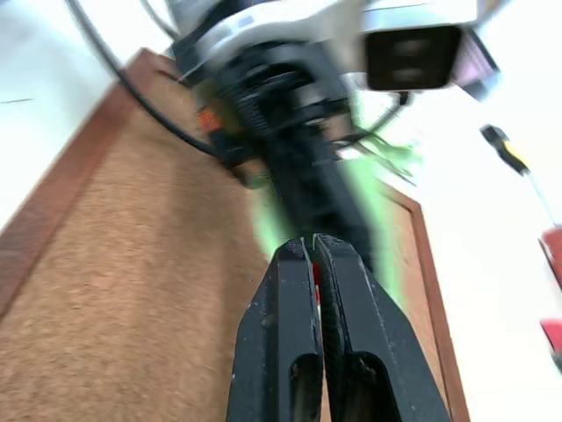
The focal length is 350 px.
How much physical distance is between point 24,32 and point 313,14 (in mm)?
193

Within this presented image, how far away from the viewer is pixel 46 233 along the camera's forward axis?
152 mm

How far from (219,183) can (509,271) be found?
1.263ft

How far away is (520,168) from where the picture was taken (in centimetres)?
65.6

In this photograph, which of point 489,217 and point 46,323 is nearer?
point 46,323

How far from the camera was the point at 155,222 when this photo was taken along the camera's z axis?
184 mm

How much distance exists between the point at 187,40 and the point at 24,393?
0.15 metres

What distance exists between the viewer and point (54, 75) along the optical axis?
0.20 m

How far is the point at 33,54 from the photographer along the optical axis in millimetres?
206

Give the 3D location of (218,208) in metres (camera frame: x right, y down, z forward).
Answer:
(-0.036, -0.002, 0.213)

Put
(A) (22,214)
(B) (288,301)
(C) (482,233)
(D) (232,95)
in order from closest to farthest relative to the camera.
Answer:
(B) (288,301), (D) (232,95), (A) (22,214), (C) (482,233)

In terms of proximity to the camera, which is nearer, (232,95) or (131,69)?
(232,95)

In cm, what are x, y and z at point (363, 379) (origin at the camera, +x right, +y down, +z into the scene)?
(1.5, 2.9, 6.1)

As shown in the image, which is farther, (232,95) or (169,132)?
(169,132)

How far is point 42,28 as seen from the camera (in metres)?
0.22

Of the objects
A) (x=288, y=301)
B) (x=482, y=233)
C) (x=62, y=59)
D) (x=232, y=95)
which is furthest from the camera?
(x=482, y=233)

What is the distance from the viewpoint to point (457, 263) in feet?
1.19

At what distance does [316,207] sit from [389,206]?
0.742ft

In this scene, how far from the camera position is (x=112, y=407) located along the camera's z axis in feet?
0.44

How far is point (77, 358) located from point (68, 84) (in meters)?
0.16

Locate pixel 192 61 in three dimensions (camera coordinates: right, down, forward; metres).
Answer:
(-0.034, -0.060, 0.137)

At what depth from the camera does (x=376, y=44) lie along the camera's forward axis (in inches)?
5.36

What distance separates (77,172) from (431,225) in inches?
13.27
